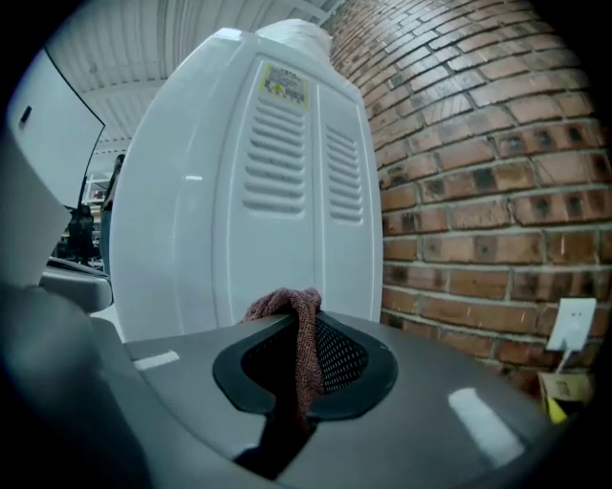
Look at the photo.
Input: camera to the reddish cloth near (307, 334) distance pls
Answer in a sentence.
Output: The reddish cloth near (307, 334) has a depth from the camera of 9.1 cm.
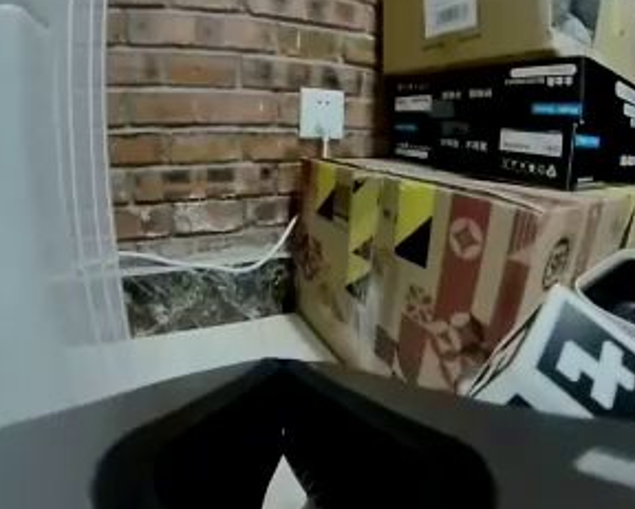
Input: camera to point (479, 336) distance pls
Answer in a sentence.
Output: Point (479, 336) has a depth from the camera of 28.9 cm.
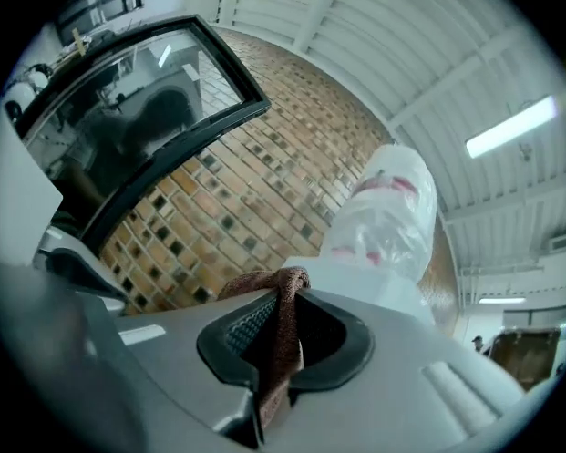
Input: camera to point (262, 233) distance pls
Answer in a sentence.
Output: Point (262, 233) has a depth from the camera of 49.5 cm.
